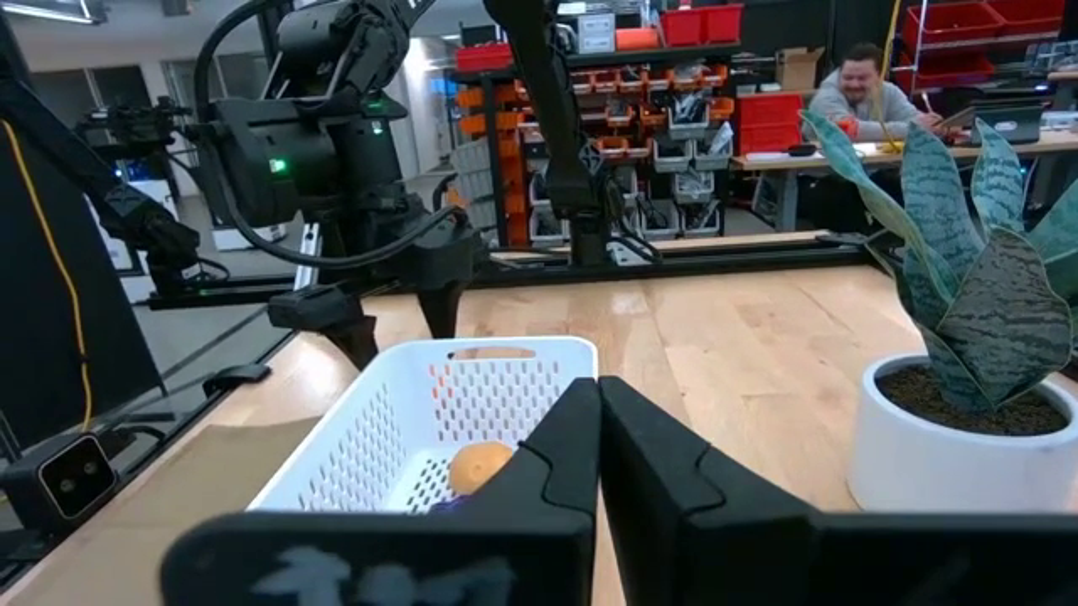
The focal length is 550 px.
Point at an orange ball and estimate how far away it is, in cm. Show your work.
Pixel: (480, 460)
Edges: (451, 488), (497, 443)
Size in pixels = sqrt((497 - 451)**2 + (488 - 443)**2) = 64 px
Real size ~ 3.7 cm
Depth = focal length * real size / size in pixels = 550 * 3.7 / 64 = 31.8 cm
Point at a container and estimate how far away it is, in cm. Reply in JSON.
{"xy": [447, 394], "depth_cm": 37.6}
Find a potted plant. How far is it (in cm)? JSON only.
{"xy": [967, 426], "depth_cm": 26.8}
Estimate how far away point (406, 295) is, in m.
0.717
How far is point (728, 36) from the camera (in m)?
1.862
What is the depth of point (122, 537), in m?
0.320
